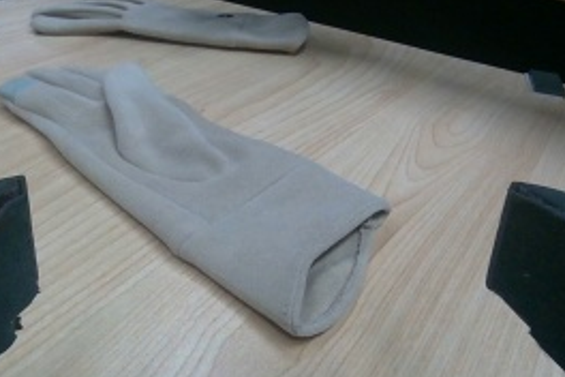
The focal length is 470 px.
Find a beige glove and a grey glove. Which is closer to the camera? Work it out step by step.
Beige glove: at (103, 13), depth ≈ 42.2 cm
Grey glove: at (251, 213), depth ≈ 21.2 cm
Compare the depths: 21.2 < 42.2
Answer: grey glove
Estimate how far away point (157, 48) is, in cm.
39.1
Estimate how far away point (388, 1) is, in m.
0.453
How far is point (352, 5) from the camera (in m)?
0.475
